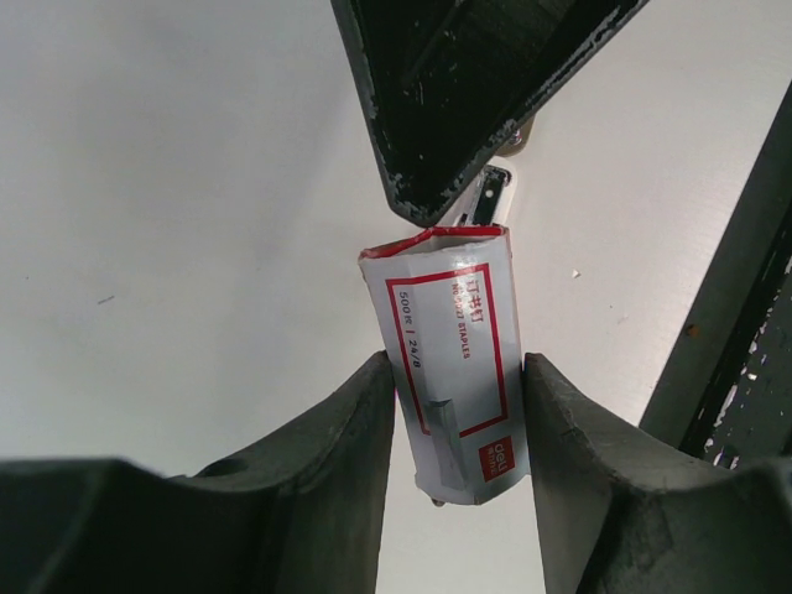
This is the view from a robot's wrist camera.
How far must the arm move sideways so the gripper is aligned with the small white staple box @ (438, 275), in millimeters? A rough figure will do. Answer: left 4
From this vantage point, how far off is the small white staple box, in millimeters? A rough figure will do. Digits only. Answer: 124
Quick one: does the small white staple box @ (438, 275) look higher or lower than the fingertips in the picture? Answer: higher
